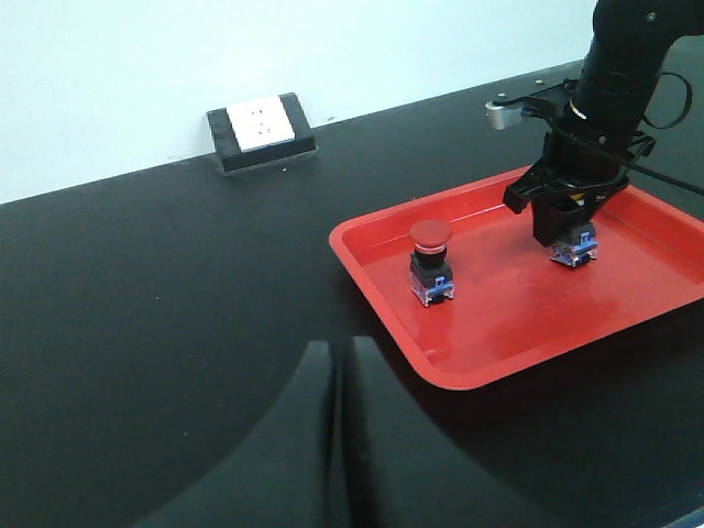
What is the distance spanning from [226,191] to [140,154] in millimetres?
185

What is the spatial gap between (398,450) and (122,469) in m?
0.401

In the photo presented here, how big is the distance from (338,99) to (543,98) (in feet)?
1.632

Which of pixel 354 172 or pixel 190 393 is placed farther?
pixel 354 172

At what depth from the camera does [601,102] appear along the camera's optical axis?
42.2 cm

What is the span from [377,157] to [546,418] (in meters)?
0.483

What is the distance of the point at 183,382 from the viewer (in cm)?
47.6

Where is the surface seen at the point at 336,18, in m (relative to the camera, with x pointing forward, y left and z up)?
(0.849, 0.008, 0.346)

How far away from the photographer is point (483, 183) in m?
0.640

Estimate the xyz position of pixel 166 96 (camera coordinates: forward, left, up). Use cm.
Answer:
(82.3, 26.3, 21.7)

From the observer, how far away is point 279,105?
0.858 meters

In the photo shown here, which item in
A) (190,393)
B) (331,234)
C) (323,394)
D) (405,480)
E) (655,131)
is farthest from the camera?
(655,131)

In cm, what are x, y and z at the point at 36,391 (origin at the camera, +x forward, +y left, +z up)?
(48.6, 27.0, -13.4)

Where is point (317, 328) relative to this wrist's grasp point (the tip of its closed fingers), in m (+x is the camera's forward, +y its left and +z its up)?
(0.392, 0.023, -0.053)

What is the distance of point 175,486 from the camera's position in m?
0.393

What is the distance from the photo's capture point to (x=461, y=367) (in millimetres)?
448

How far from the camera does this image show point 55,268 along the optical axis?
25.71 inches

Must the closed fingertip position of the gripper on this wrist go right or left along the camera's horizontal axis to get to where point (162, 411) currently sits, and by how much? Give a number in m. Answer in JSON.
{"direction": "left", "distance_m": 0.148}

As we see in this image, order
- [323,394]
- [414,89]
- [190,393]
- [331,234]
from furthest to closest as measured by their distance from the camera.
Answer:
[414,89] → [331,234] → [190,393] → [323,394]

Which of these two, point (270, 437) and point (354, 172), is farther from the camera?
point (354, 172)

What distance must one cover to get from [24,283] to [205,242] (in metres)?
0.208

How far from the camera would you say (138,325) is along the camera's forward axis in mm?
548

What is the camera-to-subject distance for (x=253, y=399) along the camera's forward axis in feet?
1.478

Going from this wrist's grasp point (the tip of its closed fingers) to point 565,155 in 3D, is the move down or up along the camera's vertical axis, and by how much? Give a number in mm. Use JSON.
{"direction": "up", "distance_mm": 102}

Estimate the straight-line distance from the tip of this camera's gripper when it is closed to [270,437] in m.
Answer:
0.043

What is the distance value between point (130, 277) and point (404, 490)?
1.988 feet
